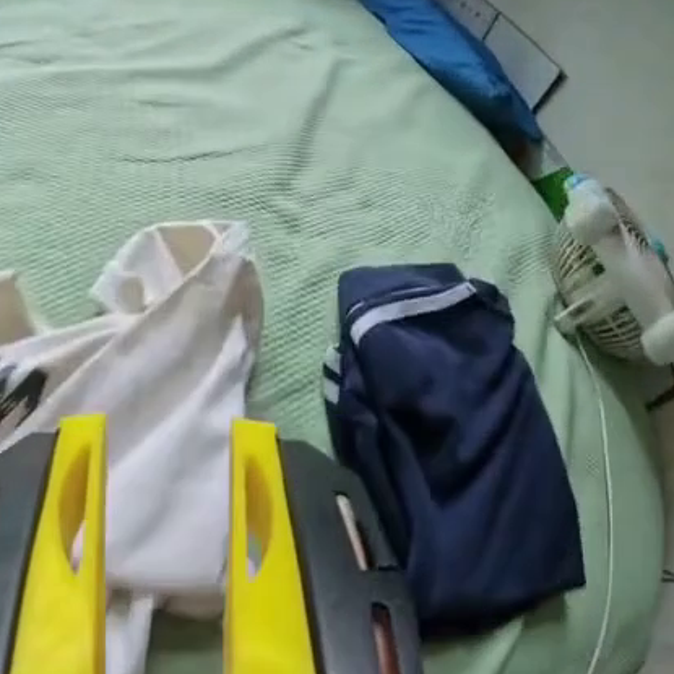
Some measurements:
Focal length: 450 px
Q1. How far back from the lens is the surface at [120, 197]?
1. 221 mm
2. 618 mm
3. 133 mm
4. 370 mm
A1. 4. 370 mm

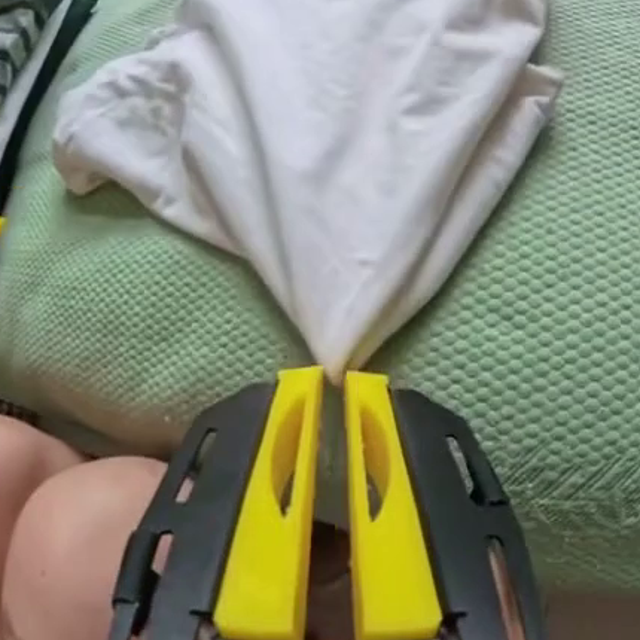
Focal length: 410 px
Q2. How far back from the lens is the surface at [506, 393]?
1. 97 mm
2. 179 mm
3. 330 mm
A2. 2. 179 mm

